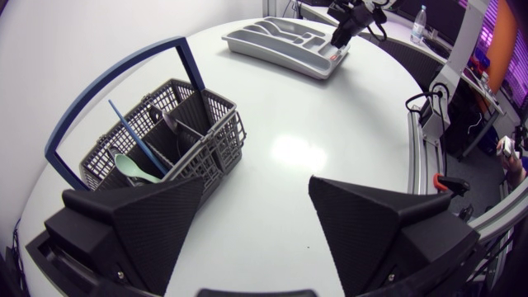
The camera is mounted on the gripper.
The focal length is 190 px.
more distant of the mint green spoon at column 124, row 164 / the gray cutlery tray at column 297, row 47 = the gray cutlery tray
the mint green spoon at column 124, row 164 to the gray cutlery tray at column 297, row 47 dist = 20.2 inches
